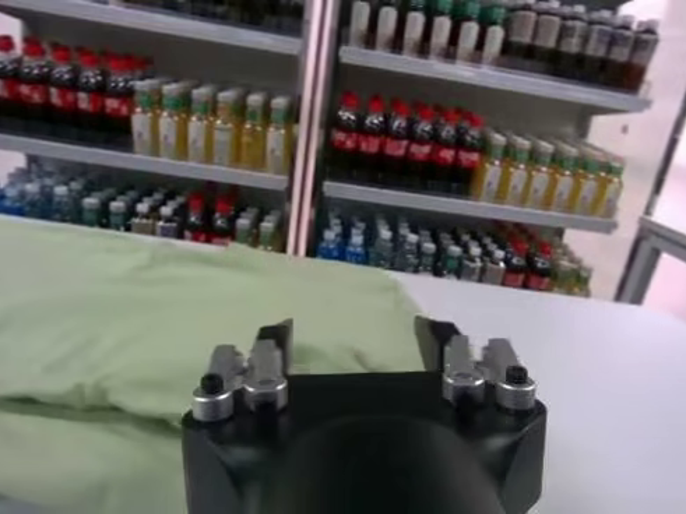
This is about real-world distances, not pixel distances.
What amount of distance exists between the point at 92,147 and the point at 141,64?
297mm

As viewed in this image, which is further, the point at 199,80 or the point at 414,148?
the point at 199,80

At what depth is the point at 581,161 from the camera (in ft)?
4.348

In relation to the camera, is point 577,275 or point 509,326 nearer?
point 509,326

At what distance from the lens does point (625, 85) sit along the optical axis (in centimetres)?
130.2

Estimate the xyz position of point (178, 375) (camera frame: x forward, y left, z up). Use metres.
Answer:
(0.302, 0.107, -0.077)

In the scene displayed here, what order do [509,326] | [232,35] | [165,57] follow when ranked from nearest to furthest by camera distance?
[509,326] < [232,35] < [165,57]

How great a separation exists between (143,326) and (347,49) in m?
1.046

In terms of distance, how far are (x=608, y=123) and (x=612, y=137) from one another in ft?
0.258

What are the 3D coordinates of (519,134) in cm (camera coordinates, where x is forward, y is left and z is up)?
(146.4, -56.9, 39.4)

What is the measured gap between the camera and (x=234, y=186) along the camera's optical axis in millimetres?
1536

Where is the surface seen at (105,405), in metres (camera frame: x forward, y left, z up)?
(0.278, 0.142, -0.089)

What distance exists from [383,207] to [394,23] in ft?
1.900

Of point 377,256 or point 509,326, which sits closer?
point 509,326

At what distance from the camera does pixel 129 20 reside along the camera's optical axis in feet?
3.909

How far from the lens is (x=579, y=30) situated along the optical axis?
1235 millimetres

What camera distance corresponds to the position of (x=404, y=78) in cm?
150.5

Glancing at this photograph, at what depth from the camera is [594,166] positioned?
1.329 metres

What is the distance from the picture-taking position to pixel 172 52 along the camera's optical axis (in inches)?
59.59

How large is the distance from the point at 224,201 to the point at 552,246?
1.125 m

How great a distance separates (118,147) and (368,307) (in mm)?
1126

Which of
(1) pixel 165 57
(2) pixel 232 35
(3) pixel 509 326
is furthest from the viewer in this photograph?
(1) pixel 165 57

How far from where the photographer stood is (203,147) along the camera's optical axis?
130.5 centimetres
